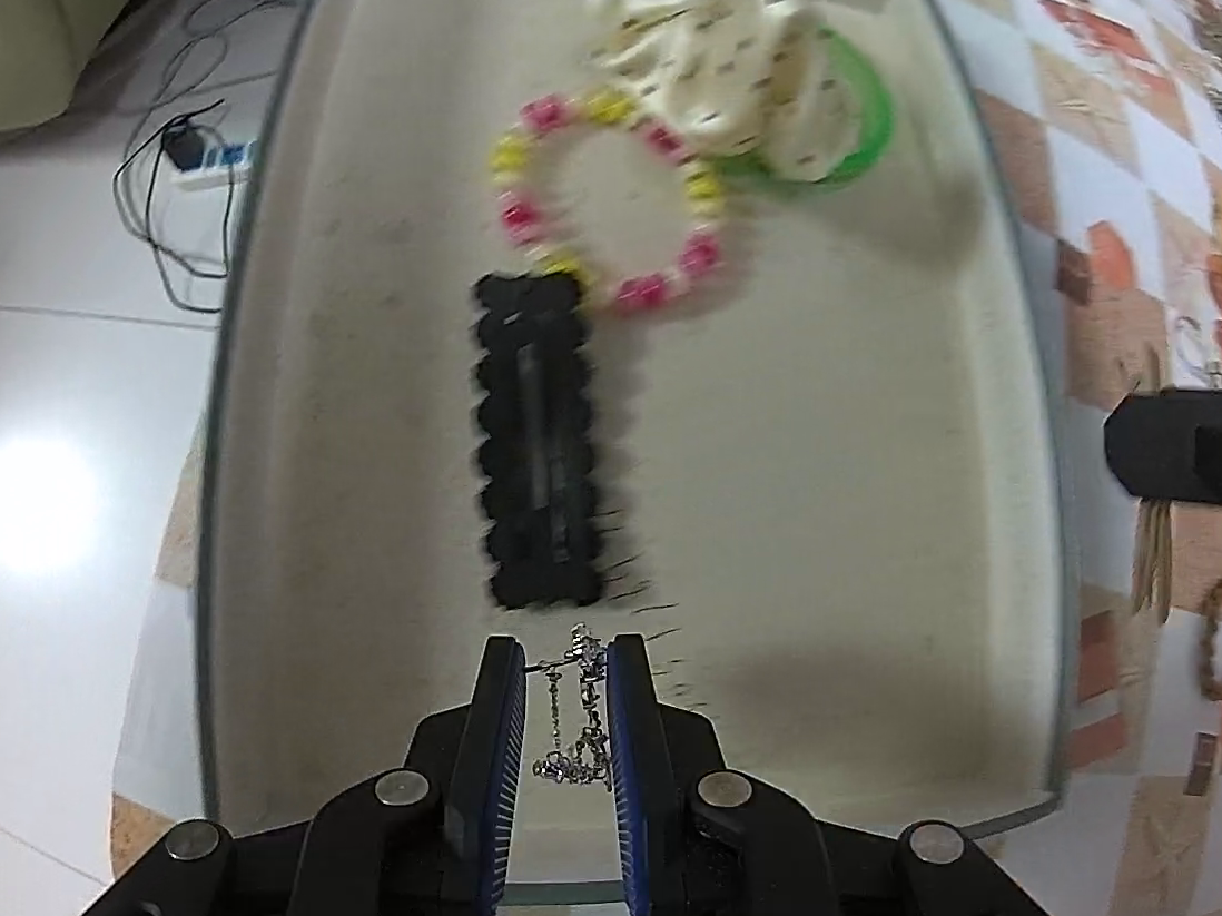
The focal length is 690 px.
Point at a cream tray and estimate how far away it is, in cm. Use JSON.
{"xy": [272, 188], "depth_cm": 15.5}
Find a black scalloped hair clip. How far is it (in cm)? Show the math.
Pixel: (541, 444)
Edge pixels: (523, 274), (549, 607)
Apparent span = √((549 - 523)² + (607 - 274)²) = 334 px
Real span ≈ 8.1 cm
Distance = focal length × real span / apparent span = 690 × 8.1 / 334 = 16.7 cm
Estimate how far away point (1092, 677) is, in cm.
17.6
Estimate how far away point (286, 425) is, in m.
0.169
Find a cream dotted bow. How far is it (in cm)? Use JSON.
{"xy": [706, 43], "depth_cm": 14.4}
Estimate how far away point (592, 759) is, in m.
0.125
